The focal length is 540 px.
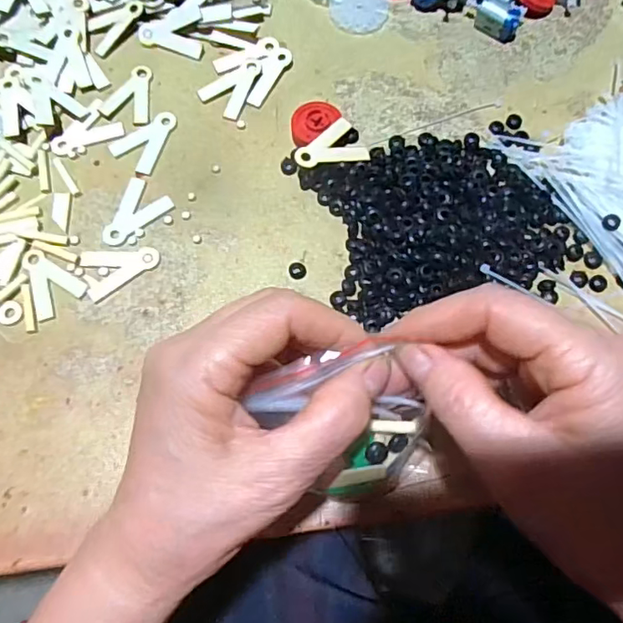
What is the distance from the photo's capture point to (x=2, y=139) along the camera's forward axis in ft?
1.11

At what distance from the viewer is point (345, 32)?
14.48 inches

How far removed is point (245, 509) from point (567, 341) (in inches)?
4.76

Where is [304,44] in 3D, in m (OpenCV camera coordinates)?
(-0.004, -0.180, 0.365)

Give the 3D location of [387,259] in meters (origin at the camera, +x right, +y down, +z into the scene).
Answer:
(0.043, -0.029, 0.301)

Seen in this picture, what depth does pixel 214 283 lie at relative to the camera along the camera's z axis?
316mm

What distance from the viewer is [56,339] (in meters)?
0.31

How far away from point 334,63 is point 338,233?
4.91 inches

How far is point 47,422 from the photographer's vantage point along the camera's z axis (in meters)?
0.29

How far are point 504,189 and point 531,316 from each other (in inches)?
6.41

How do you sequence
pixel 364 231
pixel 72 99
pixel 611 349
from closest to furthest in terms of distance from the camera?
pixel 611 349
pixel 364 231
pixel 72 99

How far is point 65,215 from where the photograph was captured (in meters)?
0.33

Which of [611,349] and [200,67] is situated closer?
[611,349]

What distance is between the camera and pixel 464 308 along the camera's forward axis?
188mm

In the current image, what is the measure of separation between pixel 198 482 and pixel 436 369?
9.2cm

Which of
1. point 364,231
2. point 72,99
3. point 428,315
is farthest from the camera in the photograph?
point 72,99

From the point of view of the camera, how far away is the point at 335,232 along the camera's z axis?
32.3 centimetres

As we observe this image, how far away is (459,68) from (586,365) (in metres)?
0.26

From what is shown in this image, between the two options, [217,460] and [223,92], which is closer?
[217,460]

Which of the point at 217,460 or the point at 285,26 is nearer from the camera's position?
the point at 217,460

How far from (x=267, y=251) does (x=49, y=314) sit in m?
0.13

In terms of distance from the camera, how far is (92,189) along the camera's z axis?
13.24 inches

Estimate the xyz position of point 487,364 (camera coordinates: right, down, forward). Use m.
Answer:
(0.067, 0.020, 0.205)
